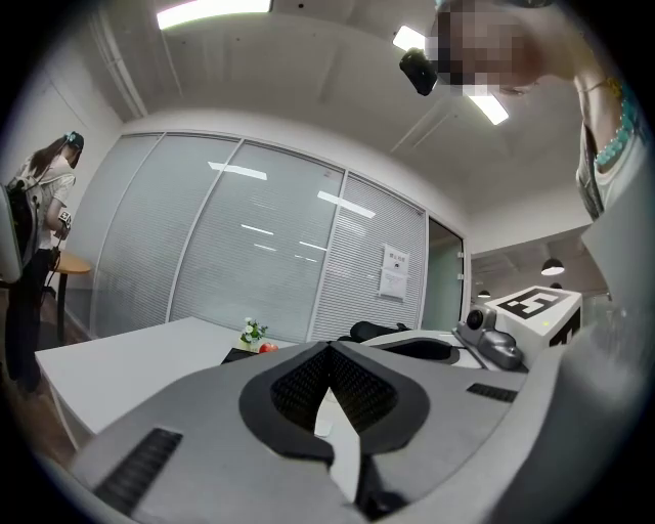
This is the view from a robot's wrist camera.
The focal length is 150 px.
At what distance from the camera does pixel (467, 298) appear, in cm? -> I'd say 174.5 centimetres.
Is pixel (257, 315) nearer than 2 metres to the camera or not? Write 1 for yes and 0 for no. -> 1
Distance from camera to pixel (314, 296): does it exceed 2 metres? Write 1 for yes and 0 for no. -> 0
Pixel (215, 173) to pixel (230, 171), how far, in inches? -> The distance is about 5.8 inches.
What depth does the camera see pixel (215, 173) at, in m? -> Around 1.097 metres.
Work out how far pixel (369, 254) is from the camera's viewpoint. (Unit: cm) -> 139.4 centimetres, roughly.
